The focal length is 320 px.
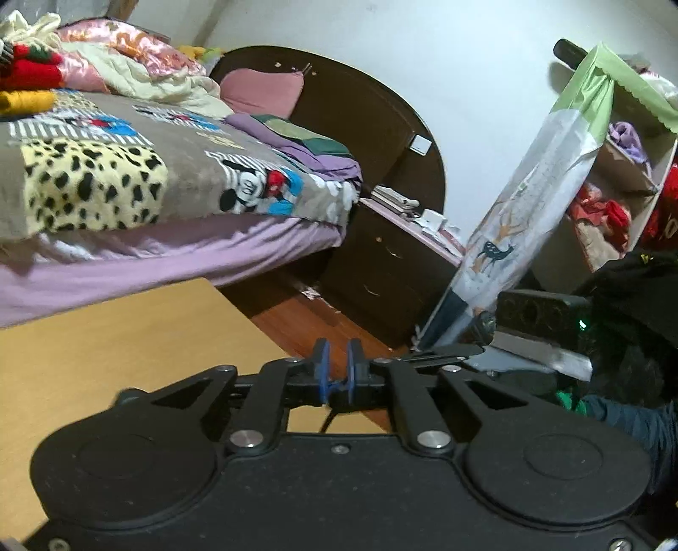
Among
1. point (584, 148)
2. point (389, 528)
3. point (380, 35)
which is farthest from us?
point (380, 35)

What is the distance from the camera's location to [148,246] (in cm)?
56.0

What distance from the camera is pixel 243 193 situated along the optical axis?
0.750 meters

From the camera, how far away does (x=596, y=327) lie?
627 millimetres

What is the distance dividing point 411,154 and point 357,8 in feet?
3.472

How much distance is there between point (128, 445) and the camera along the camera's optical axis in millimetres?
48

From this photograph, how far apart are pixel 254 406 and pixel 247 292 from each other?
1.141 m

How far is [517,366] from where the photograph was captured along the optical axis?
202 mm

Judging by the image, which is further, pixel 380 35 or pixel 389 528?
pixel 380 35

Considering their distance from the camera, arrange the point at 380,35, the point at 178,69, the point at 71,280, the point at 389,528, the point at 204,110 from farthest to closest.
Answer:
1. the point at 380,35
2. the point at 204,110
3. the point at 178,69
4. the point at 71,280
5. the point at 389,528

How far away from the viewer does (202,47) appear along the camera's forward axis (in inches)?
74.36

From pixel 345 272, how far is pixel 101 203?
1.077 meters

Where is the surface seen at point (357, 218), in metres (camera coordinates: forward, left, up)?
(1.336, -0.073, 0.233)

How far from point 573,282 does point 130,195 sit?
1.421 meters

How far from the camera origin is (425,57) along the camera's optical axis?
136.8 centimetres

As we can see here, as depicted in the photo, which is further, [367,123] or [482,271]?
[367,123]

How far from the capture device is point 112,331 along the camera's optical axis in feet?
1.227

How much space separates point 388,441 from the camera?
61 millimetres

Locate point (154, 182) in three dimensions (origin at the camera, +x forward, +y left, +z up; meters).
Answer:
(0.492, 0.340, 0.166)

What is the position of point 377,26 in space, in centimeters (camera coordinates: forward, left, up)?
(141.8, -21.6, 143.1)

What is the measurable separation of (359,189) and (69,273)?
47.49 inches

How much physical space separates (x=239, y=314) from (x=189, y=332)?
12.2cm
